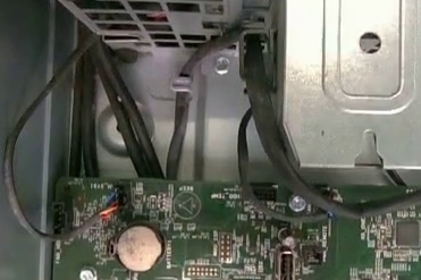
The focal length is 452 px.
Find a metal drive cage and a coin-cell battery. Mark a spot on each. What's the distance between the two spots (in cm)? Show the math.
Metal drive cage: pixel (366, 33), depth ≈ 12.8 cm
Coin-cell battery: pixel (138, 249), depth ≈ 19.8 cm
Gap across the image ≈ 11.3 cm
Depth gap = 19.8 - 12.8 = 7.0 cm
Distance = √(gap across the image² + depth gap²) = √(11.3² + 7.0²) = 13.3 cm
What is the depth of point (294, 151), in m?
0.126
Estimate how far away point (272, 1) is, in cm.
14.0
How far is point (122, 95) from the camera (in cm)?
21.2
